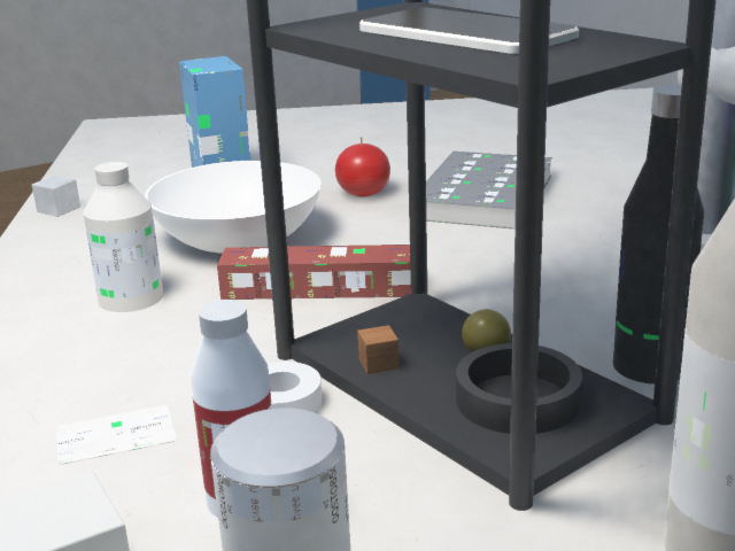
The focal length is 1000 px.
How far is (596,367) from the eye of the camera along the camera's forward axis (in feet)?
2.72

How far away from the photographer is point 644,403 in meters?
0.75

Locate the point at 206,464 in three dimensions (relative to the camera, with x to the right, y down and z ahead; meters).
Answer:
(-0.105, 0.123, 0.656)

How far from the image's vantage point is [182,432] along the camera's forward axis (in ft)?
2.51

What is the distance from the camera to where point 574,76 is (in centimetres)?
57.7

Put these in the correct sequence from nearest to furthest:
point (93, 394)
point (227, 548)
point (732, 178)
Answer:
point (227, 548), point (93, 394), point (732, 178)

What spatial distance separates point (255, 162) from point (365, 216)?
14.5 centimetres

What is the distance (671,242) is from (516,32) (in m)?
0.18

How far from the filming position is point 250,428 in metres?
0.56

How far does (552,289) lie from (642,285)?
0.653ft

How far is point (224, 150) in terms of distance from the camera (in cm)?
123.8

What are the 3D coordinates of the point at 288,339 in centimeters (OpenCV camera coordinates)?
(-6.7, 5.4, 85.5)

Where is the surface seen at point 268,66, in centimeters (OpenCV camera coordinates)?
(-7.5, -15.9, 76.0)

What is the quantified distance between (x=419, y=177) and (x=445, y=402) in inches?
8.89

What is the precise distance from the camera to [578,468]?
70.2 cm

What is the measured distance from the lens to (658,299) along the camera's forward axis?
77.2 centimetres

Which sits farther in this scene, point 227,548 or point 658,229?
point 658,229

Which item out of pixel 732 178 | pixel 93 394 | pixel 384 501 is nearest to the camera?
pixel 384 501

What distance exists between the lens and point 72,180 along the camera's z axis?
1.22 m

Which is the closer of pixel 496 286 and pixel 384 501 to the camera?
pixel 384 501

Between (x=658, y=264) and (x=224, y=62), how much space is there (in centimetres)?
67.5

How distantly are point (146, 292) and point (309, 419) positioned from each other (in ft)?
1.43

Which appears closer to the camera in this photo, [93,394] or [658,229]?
[658,229]
